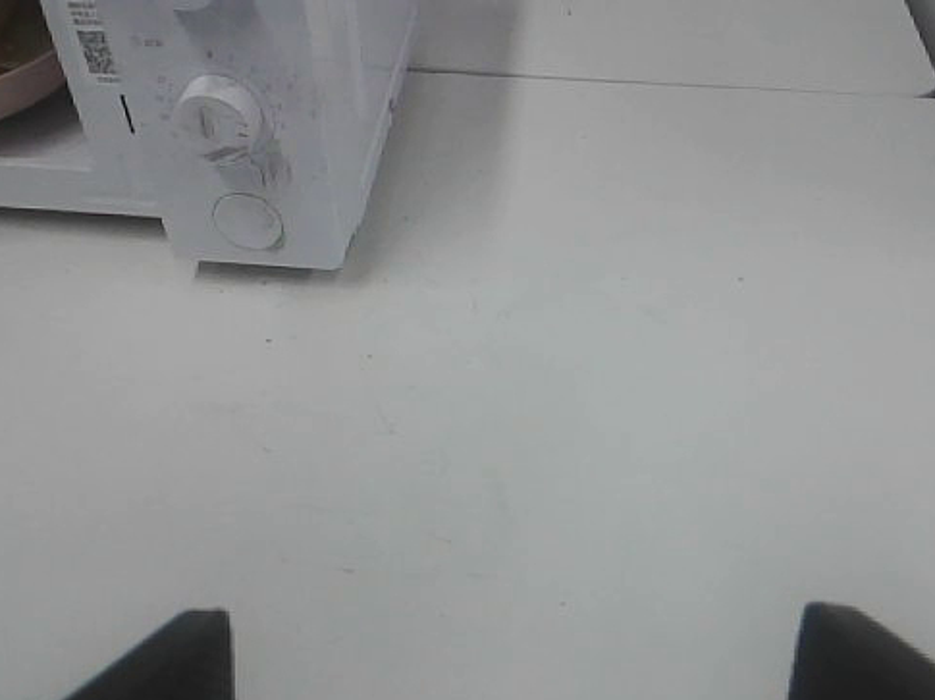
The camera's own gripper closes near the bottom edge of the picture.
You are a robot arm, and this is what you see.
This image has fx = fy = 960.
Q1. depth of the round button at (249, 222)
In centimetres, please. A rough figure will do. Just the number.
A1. 51

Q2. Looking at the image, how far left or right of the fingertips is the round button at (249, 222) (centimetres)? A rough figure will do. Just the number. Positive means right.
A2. -13

